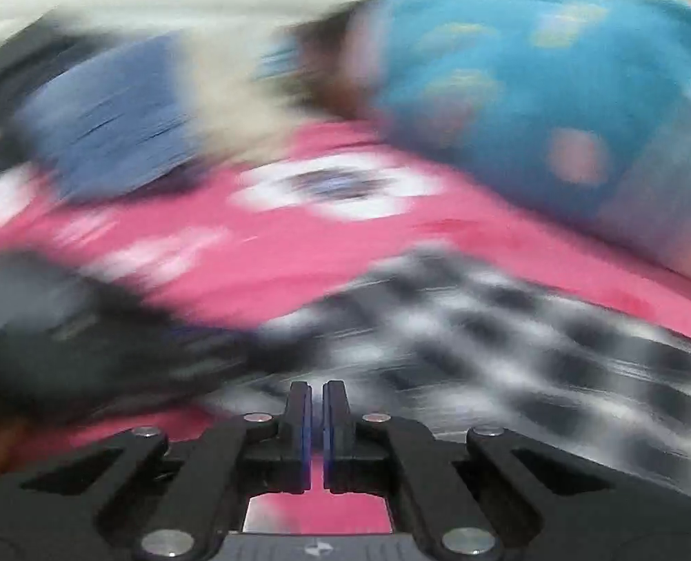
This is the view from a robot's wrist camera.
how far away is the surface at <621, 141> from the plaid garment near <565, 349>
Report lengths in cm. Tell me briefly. Around 25.0 centimetres, point to point.
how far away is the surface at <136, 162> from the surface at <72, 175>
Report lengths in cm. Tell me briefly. Around 7.2 centimetres, point to point.
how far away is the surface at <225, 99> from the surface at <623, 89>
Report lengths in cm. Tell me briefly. Around 52.3 centimetres, point to point.
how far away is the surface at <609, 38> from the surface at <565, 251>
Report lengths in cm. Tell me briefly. Around 23.3 centimetres, point to point.
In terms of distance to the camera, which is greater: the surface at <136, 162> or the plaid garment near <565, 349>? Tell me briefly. The surface at <136, 162>, by depth.
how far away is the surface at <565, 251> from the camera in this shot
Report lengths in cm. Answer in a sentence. It's about 48.8 centimetres away.
